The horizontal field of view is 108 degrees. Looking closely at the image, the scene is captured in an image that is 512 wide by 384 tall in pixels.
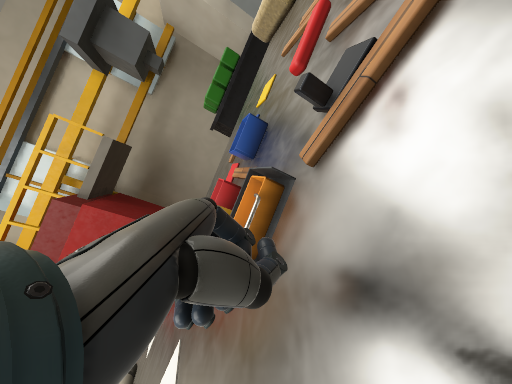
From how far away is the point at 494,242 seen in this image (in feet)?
0.265

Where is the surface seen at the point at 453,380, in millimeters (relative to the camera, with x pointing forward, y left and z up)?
(77, -81, -78)

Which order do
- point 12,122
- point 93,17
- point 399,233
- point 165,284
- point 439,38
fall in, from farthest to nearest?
point 12,122
point 93,17
point 439,38
point 399,233
point 165,284

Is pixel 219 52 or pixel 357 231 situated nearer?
pixel 357 231

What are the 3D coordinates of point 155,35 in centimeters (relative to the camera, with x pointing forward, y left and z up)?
(292.3, 157.7, 245.6)

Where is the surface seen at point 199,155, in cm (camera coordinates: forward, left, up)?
(340.3, 103.2, 66.7)

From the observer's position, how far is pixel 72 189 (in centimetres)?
280.1

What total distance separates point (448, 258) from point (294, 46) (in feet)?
2.068

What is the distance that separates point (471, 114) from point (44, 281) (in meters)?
0.189

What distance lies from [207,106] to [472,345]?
2.552 meters

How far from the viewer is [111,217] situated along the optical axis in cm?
192.0

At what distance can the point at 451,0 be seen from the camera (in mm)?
143

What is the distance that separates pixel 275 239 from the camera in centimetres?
23.9

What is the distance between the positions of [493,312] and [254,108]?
2.530 ft

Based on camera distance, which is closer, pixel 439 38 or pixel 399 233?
pixel 399 233

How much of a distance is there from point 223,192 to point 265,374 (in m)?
0.313

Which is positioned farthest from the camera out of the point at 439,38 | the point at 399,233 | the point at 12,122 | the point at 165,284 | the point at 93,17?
the point at 12,122

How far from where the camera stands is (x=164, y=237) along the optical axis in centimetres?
7.2

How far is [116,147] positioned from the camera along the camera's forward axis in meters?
2.304

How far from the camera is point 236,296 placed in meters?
0.086

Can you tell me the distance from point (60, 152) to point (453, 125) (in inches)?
138.80

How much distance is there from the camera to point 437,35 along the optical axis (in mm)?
142
